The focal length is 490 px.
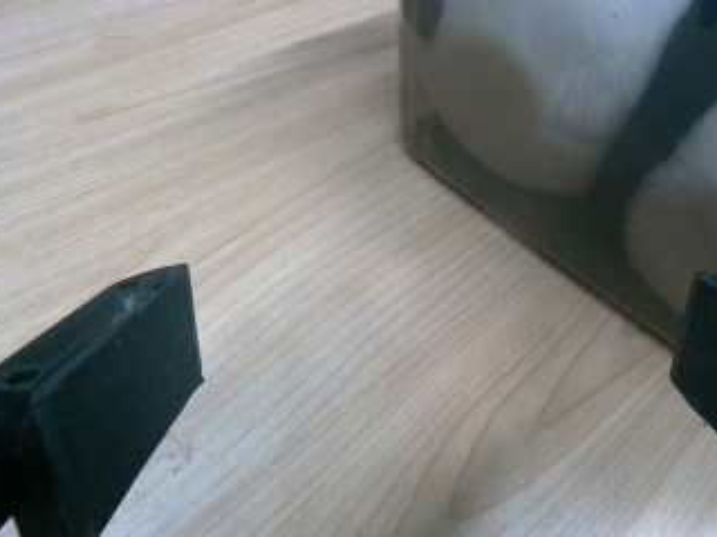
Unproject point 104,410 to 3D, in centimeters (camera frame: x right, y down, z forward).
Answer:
(-3.3, 1.9, 6.6)

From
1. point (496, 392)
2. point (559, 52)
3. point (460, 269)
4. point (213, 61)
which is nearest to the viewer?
point (559, 52)

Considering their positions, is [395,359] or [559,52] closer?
[559,52]

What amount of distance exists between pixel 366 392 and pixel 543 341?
0.208 ft

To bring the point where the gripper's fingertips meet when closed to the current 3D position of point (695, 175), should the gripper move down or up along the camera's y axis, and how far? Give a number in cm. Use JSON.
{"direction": "up", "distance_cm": 3.1}

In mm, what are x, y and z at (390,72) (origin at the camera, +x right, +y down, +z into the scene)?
(18, -105, 260)

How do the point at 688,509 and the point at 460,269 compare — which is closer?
the point at 688,509

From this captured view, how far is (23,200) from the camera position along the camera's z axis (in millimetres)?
197

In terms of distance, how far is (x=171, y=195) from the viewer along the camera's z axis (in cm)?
20.0

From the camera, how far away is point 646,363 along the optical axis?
0.158 meters

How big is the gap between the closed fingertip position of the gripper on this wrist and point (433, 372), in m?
0.051

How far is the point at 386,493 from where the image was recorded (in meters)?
0.134

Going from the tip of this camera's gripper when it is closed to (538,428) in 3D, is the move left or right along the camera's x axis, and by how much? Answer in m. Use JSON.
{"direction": "right", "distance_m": 0.038}

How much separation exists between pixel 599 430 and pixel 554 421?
1.4cm

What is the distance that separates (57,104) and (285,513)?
0.214 meters

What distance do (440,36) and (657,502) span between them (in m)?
0.162

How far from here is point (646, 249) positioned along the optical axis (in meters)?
0.144

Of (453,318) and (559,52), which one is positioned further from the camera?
(453,318)

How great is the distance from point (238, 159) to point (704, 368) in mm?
186

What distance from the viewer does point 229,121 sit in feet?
0.754

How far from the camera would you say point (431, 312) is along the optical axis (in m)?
0.169

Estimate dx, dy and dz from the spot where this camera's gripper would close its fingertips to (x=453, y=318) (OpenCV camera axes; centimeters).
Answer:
(1.6, 1.0, 5.5)

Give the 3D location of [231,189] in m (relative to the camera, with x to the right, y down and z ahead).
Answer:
(-0.052, -0.033, 0.203)

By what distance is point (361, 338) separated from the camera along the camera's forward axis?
16.2 cm

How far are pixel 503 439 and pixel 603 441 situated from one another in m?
0.031

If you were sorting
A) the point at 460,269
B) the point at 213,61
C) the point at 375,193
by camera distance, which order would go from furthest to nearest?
the point at 213,61
the point at 375,193
the point at 460,269

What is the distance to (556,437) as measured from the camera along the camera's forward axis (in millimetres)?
143
